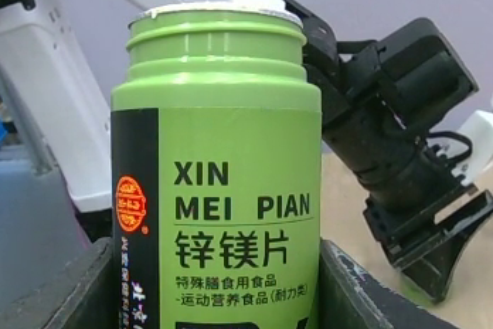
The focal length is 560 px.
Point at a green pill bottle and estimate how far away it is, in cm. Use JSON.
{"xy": [217, 109], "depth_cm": 10.9}
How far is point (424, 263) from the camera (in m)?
0.49
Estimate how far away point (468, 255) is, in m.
0.57
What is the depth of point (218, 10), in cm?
11.0
